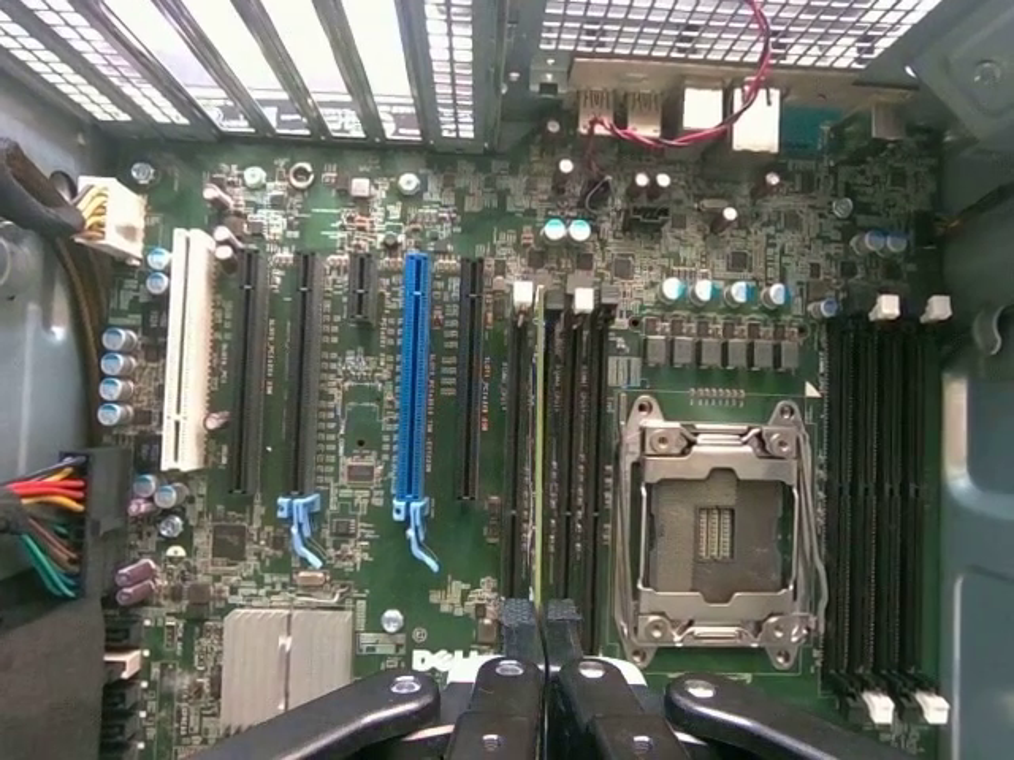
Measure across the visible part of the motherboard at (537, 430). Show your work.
Real span ≈ 30.2 cm
Endpoints: (134, 453), (926, 409)
Span in pixels = sqrt((926 - 134)^2 + (453 - 409)^2) = 793 px
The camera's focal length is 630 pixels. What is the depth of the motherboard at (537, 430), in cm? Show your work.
Depth = focal length * real span / span in pixels = 630 * 30.2 / 793 = 24.0 cm
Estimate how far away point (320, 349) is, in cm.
23.6
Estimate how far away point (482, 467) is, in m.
0.24
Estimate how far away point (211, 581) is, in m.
0.23
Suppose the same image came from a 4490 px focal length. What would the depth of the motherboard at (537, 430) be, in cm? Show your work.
Depth = focal length * real span / span in pixels = 4490 * 30.2 / 793 = 171.0 cm
